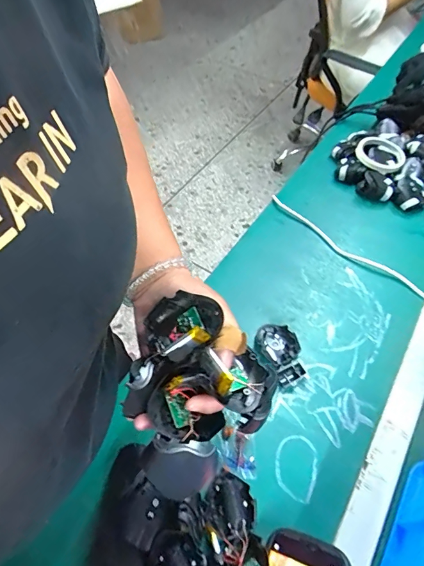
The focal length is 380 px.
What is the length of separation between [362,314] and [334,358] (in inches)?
3.62

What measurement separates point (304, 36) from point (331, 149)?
2088 mm

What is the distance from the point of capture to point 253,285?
597 mm

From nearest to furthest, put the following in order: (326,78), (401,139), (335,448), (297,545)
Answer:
1. (297,545)
2. (335,448)
3. (401,139)
4. (326,78)

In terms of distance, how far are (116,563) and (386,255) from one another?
607 mm

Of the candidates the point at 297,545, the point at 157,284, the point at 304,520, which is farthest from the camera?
the point at 304,520

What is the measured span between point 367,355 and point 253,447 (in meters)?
0.210

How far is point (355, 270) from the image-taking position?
0.630 metres

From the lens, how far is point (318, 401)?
1.627ft

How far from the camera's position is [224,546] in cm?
39.0

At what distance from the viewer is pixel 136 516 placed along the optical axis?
38.1 cm

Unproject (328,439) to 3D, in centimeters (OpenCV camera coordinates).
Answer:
(14.2, 19.0, 46.9)

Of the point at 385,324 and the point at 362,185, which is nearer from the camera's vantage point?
the point at 385,324

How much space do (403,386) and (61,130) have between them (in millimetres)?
628

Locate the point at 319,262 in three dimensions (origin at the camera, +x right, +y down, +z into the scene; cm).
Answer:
(17.7, -3.3, 63.1)

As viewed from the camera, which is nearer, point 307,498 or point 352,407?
point 307,498

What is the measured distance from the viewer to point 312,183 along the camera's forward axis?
761 mm

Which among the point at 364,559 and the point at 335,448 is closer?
the point at 364,559

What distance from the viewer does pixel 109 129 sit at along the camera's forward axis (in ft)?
0.684

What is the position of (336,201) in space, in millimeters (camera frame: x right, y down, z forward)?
(233, -151, 718)

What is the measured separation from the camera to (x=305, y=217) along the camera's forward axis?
2.252 feet

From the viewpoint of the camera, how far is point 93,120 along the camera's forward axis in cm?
19.7
